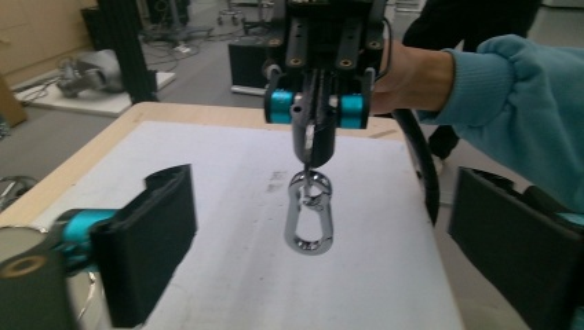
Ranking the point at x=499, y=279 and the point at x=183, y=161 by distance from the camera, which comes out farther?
The point at x=183, y=161
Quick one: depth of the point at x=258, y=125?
60.8 centimetres
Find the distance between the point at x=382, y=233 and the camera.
37.6 centimetres
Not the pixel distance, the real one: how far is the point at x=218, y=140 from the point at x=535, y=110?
44.1 centimetres
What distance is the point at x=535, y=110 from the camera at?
25.7 centimetres
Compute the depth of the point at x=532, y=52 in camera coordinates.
25.5 centimetres
